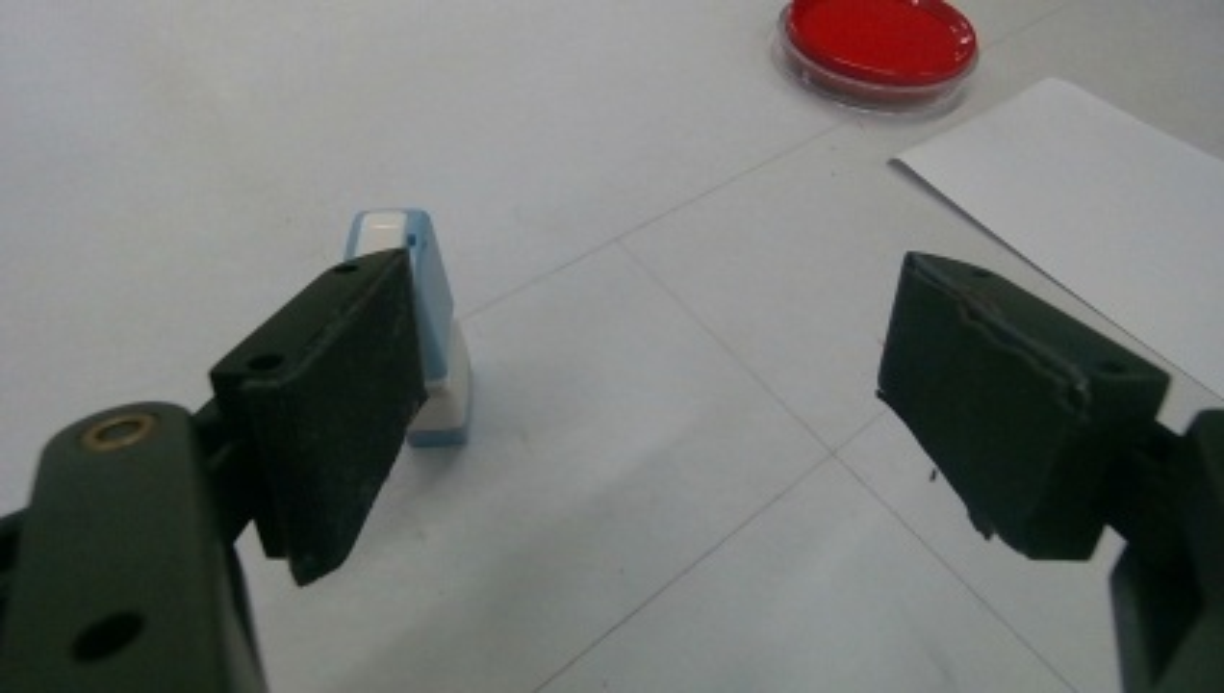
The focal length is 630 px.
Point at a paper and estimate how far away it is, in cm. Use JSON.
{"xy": [1089, 203], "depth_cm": 21.4}
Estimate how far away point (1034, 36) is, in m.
0.279
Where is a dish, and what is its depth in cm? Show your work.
Location: (879, 47)
Endpoints: (786, 53), (977, 53)
Span in pixels = 977 - 786 = 191 px
Real span ≈ 7.4 cm
Depth = focal length * real span / span in pixels = 630 * 7.4 / 191 = 24.4 cm
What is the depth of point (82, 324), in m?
0.175
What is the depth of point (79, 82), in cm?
24.0
